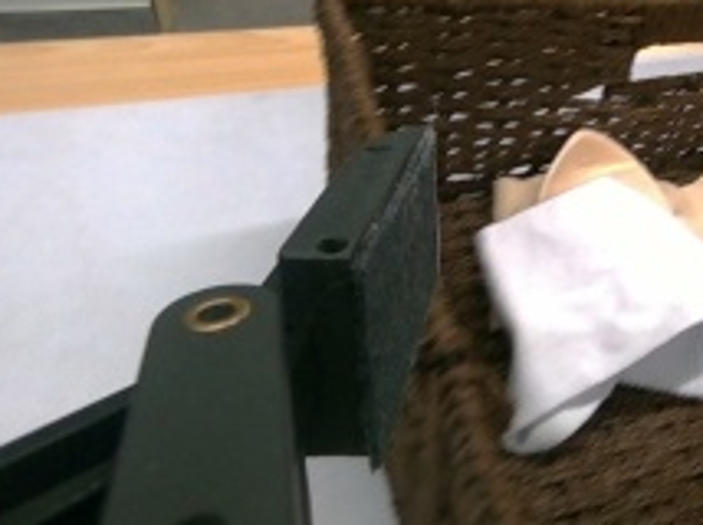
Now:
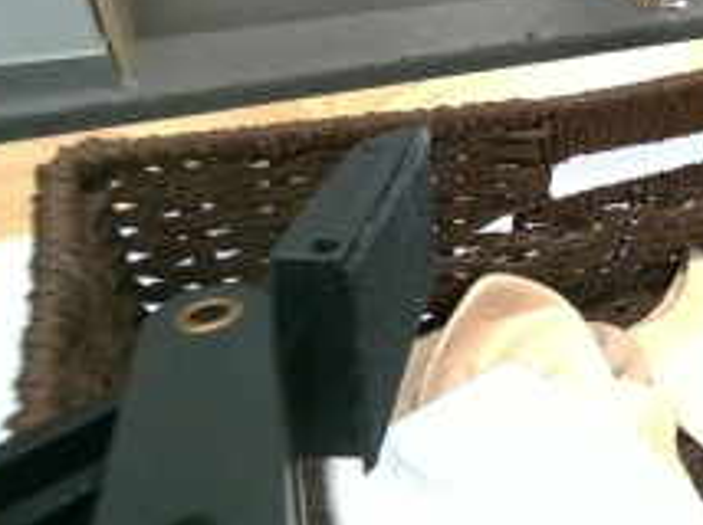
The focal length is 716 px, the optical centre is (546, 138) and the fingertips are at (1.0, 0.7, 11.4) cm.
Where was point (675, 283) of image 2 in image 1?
out of view
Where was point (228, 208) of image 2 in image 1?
[417, 49]
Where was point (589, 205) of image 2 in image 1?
[657, 88]
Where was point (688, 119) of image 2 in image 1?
out of view
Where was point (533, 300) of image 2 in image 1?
[611, 155]
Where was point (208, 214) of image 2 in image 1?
[404, 52]
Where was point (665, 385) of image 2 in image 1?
out of view
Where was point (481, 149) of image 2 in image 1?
[590, 28]
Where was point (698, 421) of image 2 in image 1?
out of view
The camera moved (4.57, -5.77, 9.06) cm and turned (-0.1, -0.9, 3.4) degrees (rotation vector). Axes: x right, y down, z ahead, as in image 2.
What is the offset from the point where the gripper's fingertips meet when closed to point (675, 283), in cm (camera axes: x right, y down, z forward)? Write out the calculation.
Match in image 1: out of view, so can't triangulate
Estimated depth ≈ 32.1 cm
Right of the camera = (x - centre x) × depth / focal length = (675 - 546) × 32.1 / 716 = 5.8 cm
Down from the camera = (y - centre y) × depth / focal length = (283 - 138) × 32.1 / 716 = 6.5 cm
Offset = (right, down, depth) - fingertips = (5.8, 6.5, 32.1) - (1.0, 0.7, 11.4) = (4.8, 5.8, 20.7) cm
Is that point where the fingertips would close? no
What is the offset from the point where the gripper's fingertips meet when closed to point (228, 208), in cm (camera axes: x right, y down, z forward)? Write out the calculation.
Match in image 1: (417, 49)
Lens distortion: small
Corrected for the turn = (417, 49) rotated by (0.1, 0.9, -3.4) degrees = (423, 55)
Shift in x = 423 - 228 = 195 px
Pixels from centre = 423 - 546 = -123 px
Depth = (focal length × move right - pixels from centre × move ahead) / shift = (716 × 4.57 - (-123) × 9.06) / 195 = (3272.12 - (-1114.38)) / 195 = 4386.5 / 195 = 22.5 cm
Right of the camera = (x - centre x) × depth / focal length = (228 - 546) × 22.5 / 716 = -10.0 cm
Down from the camera = (y - centre y) × depth / focal length = (208 - 138) × 22.5 / 716 = 2.2 cm
Offset = (right, down, depth) - fingertips = (-10.0, 2.2, 22.5) - (1.0, 0.7, 11.4) = (-11.0, 1.5, 11.1) cm
Is that point where the fingertips would close? no
